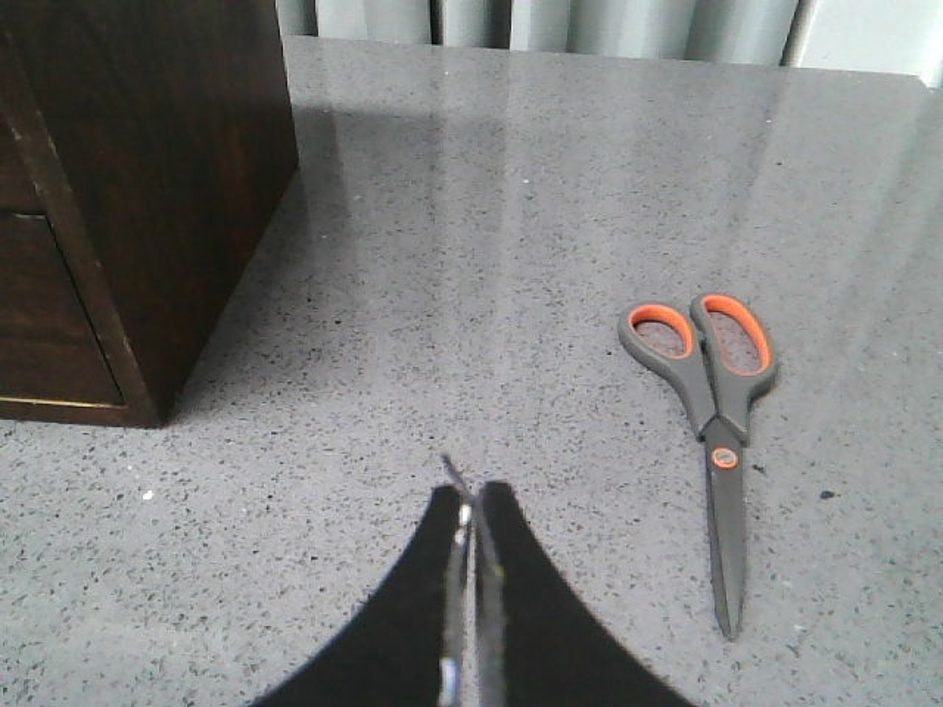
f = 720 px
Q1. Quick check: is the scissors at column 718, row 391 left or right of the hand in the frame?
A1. right

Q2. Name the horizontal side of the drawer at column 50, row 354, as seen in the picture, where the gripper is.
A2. right

